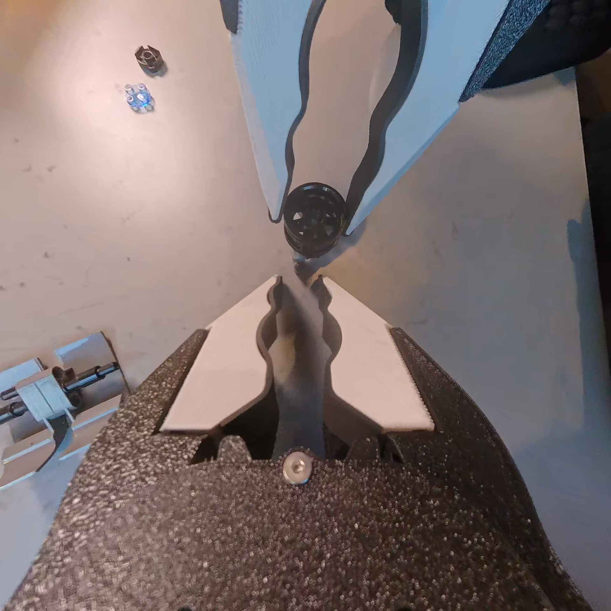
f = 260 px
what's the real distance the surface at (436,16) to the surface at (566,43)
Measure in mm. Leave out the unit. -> 231
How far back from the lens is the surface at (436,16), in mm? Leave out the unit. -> 71
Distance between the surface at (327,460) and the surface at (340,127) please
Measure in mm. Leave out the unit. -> 214
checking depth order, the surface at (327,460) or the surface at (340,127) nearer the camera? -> surface at (327,460)
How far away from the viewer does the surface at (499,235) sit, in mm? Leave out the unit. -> 177
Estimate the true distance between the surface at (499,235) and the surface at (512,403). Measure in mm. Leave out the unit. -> 110
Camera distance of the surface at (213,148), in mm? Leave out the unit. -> 167
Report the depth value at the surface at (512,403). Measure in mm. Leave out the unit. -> 157
